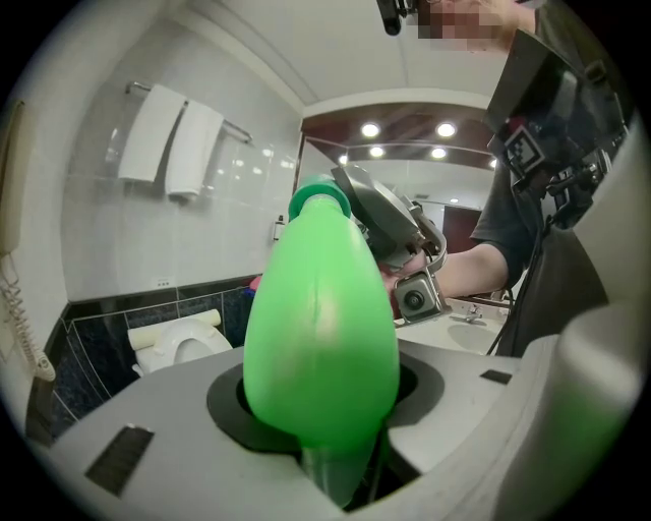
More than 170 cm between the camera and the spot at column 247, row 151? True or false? False
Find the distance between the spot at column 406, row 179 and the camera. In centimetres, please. I'd estimate 184.3 cm.
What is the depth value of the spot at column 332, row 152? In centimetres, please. It's about 119.3 cm away.
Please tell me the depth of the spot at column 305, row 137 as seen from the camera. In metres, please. 1.035 m, roughly.
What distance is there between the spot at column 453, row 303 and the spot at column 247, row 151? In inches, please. 62.8 in or so.
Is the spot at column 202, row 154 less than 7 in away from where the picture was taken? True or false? False
